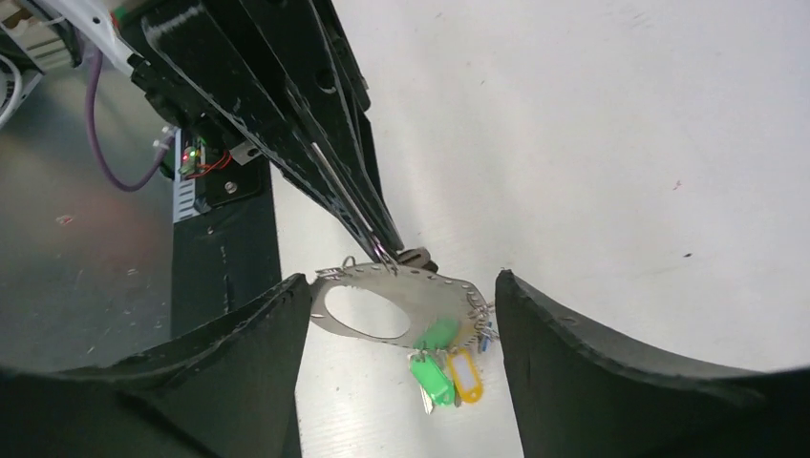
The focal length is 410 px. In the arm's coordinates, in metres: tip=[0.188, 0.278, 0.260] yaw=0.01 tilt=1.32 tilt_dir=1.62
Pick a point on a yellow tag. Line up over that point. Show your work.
Yellow tag: pixel (459, 362)
Where the gripper would land: (430, 330)
Error right in the image ≈ 0.008 m
Error up in the image ≈ 0.003 m
Image right, in the arm's axes = (cos(yaw), sin(yaw)) = (cos(0.01), sin(0.01)) = (1.000, 0.010)
Image up, in the arm's axes = (-sin(yaw), cos(yaw)) = (-0.010, 1.000)
Move = error right × image right + error up × image up = 0.008 × (1.000, 0.010) + 0.003 × (-0.010, 1.000) = (0.008, 0.003) m
Goal = tip + move = (0.188, 0.278) + (0.008, 0.003) = (0.196, 0.281) m
Distance to move = √(0.008² + 0.003²) = 0.009 m
Lined up before the move (within 0.02 m)? 0.009 < 0.02, so yes
